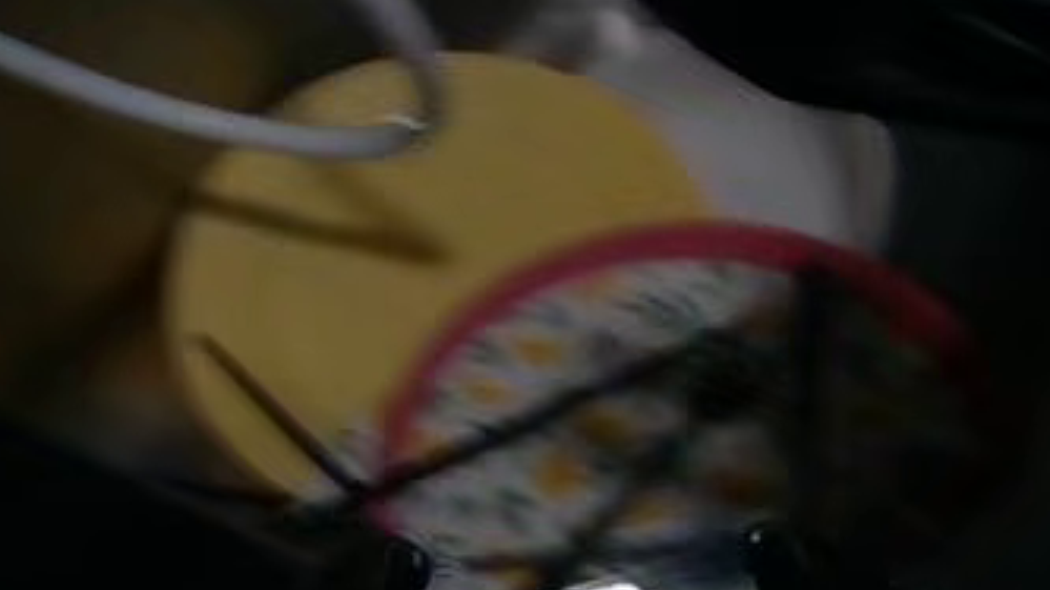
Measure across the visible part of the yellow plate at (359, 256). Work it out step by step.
Physical size: about 20.5 cm
Edge pixels: (181, 380), (604, 88)
Size in pixels = sqrt((604 - 181)^2 + (380 - 88)^2) = 514 px
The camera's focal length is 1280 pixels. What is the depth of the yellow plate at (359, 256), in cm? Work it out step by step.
Distance from the camera = focal length * physical size / size in pixels = 1280 * 20.5 / 514 = 51.1 cm
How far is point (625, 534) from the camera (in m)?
0.39
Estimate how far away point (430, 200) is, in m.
0.51
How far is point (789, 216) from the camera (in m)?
0.50
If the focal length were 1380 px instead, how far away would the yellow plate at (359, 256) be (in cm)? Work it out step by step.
Distance from the camera = focal length * physical size / size in pixels = 1380 * 20.5 / 514 = 55.0 cm
